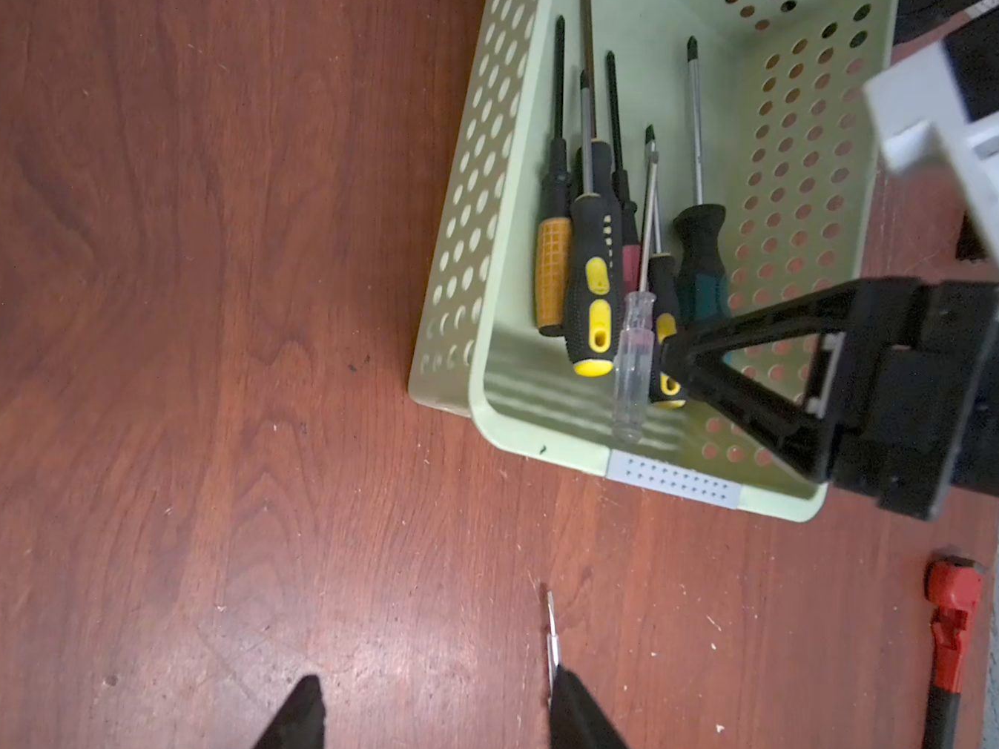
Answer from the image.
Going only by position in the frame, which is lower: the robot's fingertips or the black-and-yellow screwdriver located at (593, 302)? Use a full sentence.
The robot's fingertips are lower in the frame.

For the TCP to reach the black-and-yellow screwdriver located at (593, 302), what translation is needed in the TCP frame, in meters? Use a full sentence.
Head 0.073 meters to the right, 0.024 meters up and 0.166 meters forward.

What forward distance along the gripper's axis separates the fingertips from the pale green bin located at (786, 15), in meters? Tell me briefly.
0.315 meters from the fingertips.

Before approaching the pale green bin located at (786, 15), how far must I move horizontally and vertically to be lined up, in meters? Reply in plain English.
0.219 meters to the right and 0.152 meters up to line up with the pale green bin located at (786, 15).

